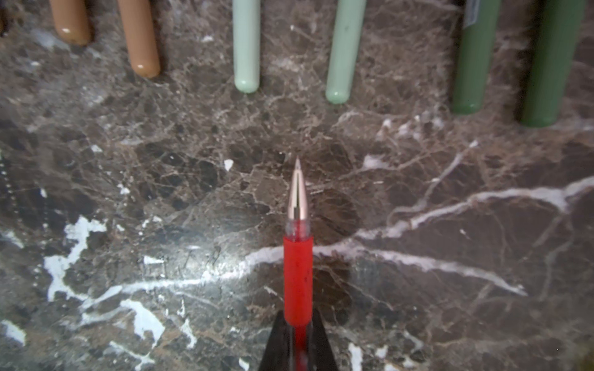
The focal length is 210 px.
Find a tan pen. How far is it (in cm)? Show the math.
Pixel: (149, 70)
Endpoints: (126, 40), (154, 34)
Size in pixels = √((154 − 126)² + (40 − 34)²) = 29 px
True size ≈ 1.1 cm
Depth = focal length × true size / size in pixels = 210 × 1.1 / 29 = 8.0 cm
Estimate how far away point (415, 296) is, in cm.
10.6
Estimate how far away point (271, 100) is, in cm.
9.3
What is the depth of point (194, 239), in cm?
10.3
